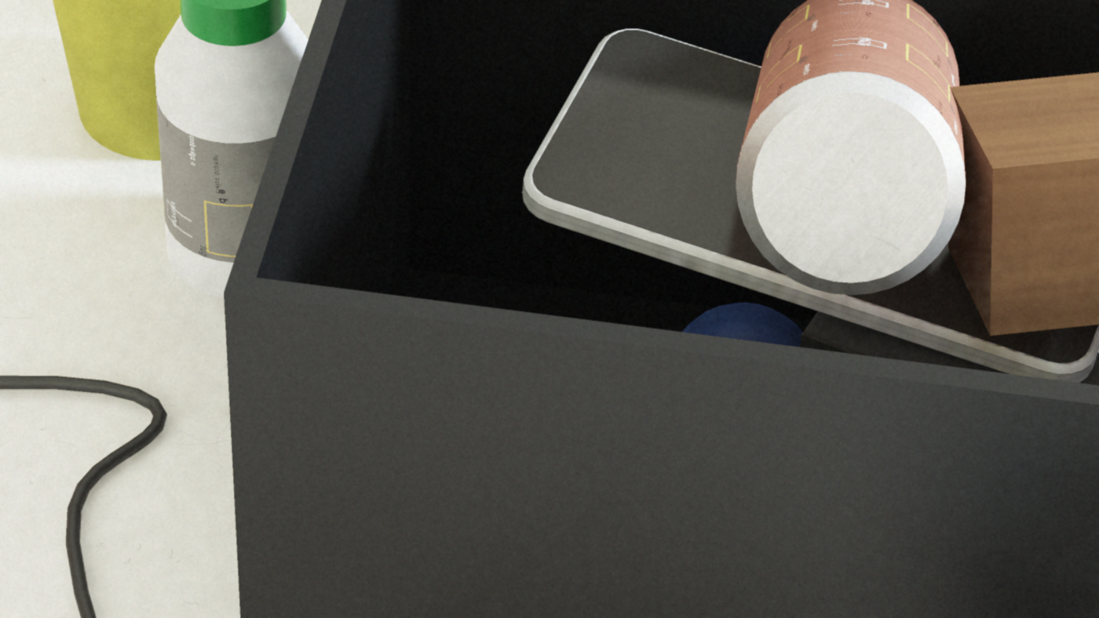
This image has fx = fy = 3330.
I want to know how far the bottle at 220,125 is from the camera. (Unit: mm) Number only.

943

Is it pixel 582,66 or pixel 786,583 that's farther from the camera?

pixel 582,66

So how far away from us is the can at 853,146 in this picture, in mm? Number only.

767

